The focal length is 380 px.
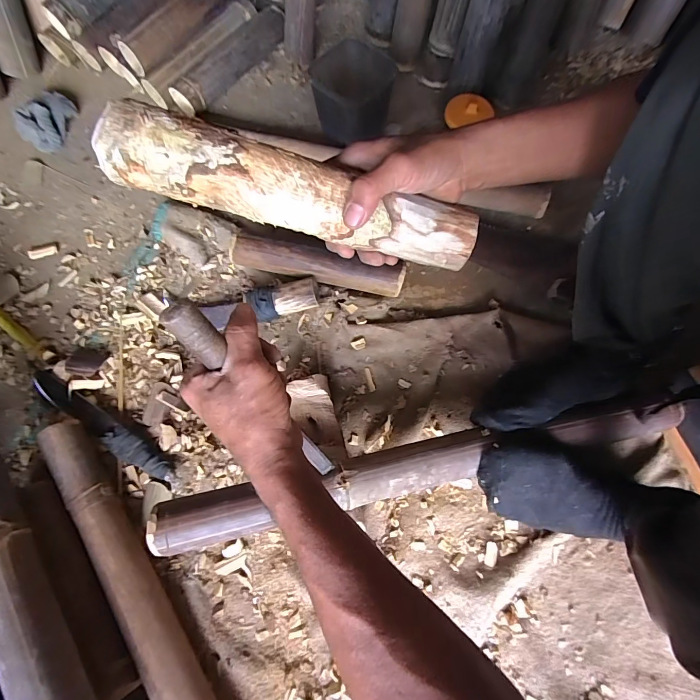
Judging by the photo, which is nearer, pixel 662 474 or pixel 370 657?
pixel 370 657

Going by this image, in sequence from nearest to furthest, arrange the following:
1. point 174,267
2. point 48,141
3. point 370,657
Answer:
point 370,657 → point 174,267 → point 48,141

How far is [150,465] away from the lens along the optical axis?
49.8 cm

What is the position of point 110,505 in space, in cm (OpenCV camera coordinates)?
(-29.9, 19.4, 46.9)

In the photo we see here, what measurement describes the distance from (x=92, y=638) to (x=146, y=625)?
5.8cm

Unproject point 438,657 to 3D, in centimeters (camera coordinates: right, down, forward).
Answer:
(4.9, 17.2, 21.0)

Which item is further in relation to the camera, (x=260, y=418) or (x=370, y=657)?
(x=260, y=418)

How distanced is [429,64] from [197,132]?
0.617m

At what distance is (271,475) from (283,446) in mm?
23

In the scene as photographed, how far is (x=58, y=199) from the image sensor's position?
66.1cm

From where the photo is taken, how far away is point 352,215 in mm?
304

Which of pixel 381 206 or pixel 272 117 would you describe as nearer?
pixel 381 206

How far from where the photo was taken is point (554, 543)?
480 mm

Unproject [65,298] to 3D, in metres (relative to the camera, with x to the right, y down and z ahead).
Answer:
(-0.460, -0.083, 0.607)

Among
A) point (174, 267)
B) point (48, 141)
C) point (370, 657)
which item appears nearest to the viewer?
point (370, 657)

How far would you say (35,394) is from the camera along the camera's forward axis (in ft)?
1.813

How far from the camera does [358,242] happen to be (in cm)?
33.2

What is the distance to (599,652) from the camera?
44.7 cm

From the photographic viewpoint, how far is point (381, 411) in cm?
54.7

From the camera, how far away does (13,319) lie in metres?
0.593

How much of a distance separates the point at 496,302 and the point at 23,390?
0.730 metres

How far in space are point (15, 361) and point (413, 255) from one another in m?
0.617

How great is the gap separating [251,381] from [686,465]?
23.09 inches
